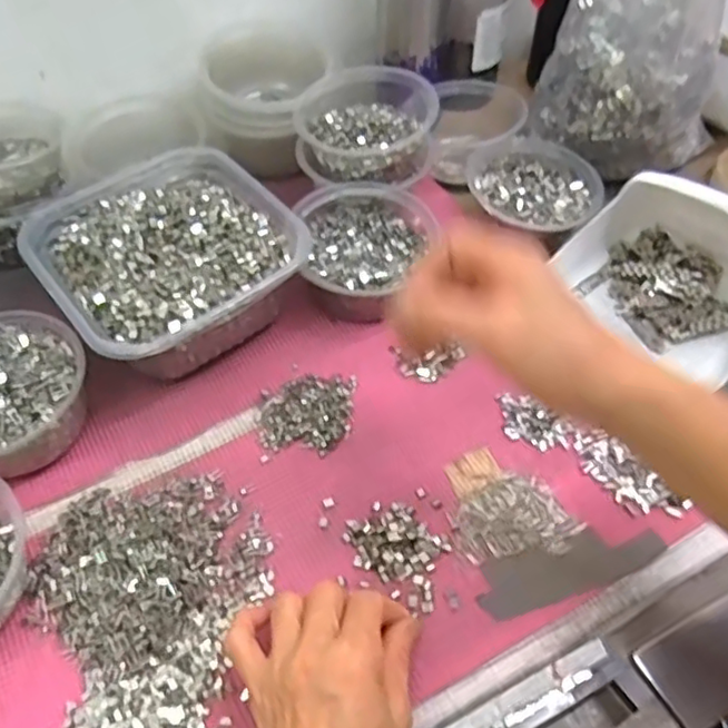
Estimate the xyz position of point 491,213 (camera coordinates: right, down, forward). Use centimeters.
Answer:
(10.3, -12.1, 54.9)

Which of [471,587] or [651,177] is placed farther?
[651,177]

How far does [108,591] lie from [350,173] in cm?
35.5

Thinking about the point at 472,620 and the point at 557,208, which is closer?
the point at 472,620

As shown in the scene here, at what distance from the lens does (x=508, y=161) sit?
1.984ft

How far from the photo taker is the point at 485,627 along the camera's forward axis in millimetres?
401

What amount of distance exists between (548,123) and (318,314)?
28.0 centimetres

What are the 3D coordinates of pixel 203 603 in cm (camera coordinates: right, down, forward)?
(-9.5, 14.2, 40.4)

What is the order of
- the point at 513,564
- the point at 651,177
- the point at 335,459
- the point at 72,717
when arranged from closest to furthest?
1. the point at 72,717
2. the point at 513,564
3. the point at 335,459
4. the point at 651,177

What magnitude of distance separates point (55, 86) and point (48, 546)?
0.400 m

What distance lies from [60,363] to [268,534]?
177 millimetres

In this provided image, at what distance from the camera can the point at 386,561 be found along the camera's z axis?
0.421 metres

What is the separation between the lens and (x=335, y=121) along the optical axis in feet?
1.859

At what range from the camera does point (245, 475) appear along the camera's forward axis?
459mm

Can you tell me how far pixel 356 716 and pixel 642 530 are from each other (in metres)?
0.223

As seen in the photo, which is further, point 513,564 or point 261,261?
point 261,261

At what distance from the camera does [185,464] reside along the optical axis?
0.464 metres

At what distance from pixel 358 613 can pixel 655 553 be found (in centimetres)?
19.7

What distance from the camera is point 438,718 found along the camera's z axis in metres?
0.370

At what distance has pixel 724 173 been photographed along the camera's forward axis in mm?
631

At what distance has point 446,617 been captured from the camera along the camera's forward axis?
0.402 metres

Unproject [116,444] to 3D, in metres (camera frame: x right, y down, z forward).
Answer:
(-0.173, 0.056, 0.477)

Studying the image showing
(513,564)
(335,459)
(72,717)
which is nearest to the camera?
(72,717)
